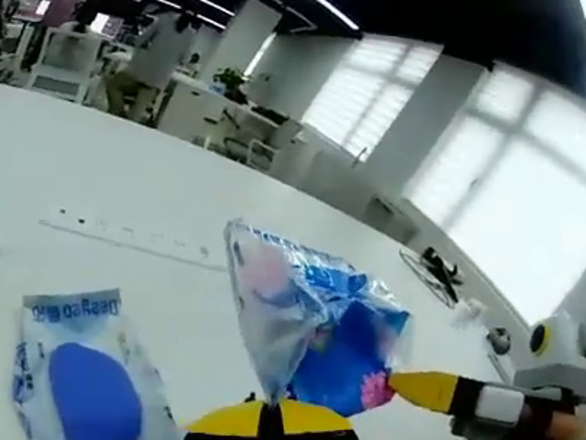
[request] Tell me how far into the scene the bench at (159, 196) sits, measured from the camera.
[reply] 0.530m
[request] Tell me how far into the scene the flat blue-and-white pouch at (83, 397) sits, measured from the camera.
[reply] 0.165m
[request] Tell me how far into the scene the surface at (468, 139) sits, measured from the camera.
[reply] 2.437m
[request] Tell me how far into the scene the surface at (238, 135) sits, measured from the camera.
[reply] 3.319m
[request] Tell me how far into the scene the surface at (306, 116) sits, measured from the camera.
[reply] 4.640m
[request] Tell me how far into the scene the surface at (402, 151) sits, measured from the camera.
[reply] 2.980m
